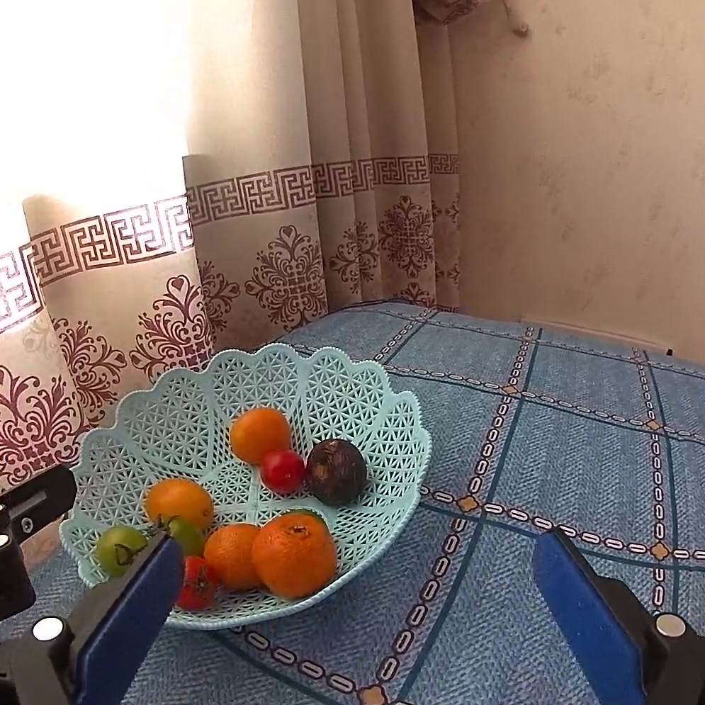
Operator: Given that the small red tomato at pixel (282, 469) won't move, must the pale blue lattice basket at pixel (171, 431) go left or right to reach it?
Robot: Right
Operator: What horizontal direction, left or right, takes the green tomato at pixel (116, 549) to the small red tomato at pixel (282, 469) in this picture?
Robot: Right
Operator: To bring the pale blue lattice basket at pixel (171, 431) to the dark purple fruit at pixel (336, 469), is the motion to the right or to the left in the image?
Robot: Right
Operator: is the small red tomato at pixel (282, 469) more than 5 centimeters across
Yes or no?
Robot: No
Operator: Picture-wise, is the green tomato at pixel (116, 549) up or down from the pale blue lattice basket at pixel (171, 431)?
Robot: Down
